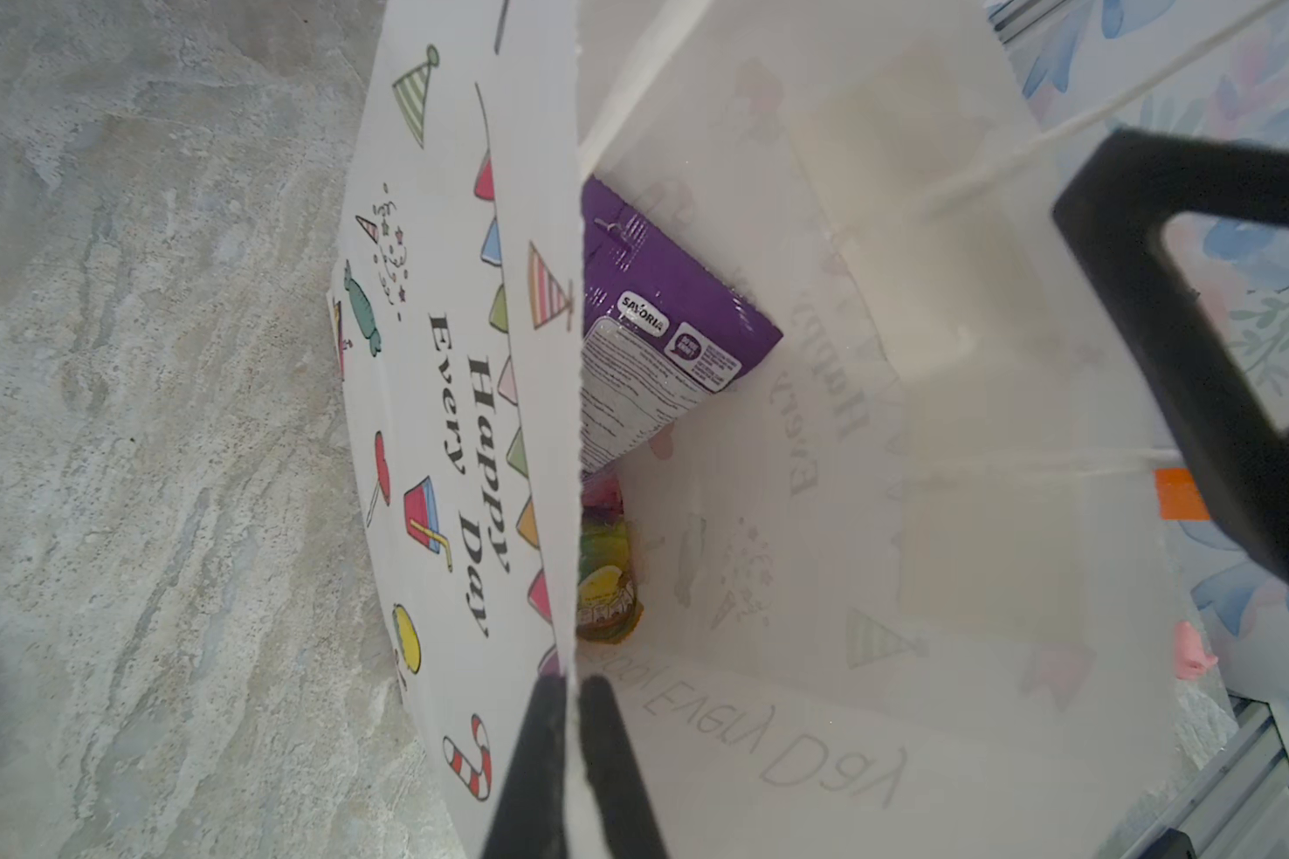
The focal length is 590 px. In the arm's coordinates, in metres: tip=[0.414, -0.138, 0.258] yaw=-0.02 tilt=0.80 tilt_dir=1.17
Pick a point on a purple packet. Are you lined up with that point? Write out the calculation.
Purple packet: pixel (673, 336)
Where the gripper would land if lowered straight down: (525, 671)
Offset right in the picture ≈ 0.078 m
Offset up in the picture ≈ 0.096 m
Picture right, in the arm's axes = (cos(yaw), sin(yaw)) = (cos(-0.02), sin(-0.02)) = (1.000, -0.020)
Picture up, in the arm's axes = (-sin(yaw), cos(yaw)) = (0.020, 1.000)
Move = offset right * picture right + offset up * picture up = 0.078 * (1.000, -0.020) + 0.096 * (0.020, 1.000) = (0.080, 0.094) m
Target = tip + move = (0.414, -0.138) + (0.080, 0.094) = (0.494, -0.044) m
Length of the move = sqrt(0.080^2 + 0.094^2) = 0.123 m
Lined up (within 0.02 m)? 0.123 >= 0.02, so no
